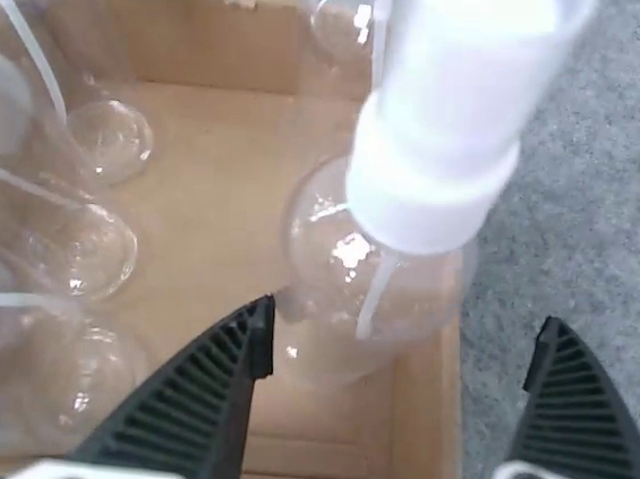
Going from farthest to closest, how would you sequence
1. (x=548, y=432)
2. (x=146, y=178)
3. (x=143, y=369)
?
(x=146, y=178)
(x=143, y=369)
(x=548, y=432)

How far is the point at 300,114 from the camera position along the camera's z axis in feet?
0.782

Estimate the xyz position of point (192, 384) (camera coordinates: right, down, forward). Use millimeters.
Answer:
(-25, 29, 102)

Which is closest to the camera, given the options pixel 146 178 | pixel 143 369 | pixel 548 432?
pixel 548 432

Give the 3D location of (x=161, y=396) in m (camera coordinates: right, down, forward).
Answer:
(-0.030, 0.030, 0.097)

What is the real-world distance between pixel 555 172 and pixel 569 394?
14.1cm

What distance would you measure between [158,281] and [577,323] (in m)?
0.162

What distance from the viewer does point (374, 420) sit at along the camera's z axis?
0.179 metres

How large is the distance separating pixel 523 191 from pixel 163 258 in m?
0.151

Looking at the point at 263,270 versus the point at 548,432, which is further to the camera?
the point at 263,270

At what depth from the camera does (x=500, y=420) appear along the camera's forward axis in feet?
0.581

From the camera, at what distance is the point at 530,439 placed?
89 millimetres

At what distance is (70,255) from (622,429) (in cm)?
19.7

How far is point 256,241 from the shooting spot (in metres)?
0.212

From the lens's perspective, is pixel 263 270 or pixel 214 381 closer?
pixel 214 381

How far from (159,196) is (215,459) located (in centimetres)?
15.5

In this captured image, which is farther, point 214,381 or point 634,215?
point 634,215

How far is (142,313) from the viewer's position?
200 millimetres

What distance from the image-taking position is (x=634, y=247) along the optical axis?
0.202 m

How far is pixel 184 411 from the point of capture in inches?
3.73

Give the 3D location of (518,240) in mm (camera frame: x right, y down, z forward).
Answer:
(79, 0, 203)

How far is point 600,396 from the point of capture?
9.5cm
